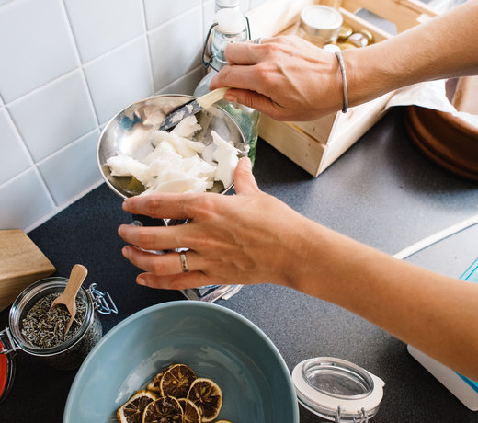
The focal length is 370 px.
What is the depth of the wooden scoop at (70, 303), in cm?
48.5
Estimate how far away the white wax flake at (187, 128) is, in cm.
51.2
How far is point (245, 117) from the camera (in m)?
0.56
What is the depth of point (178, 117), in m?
0.51
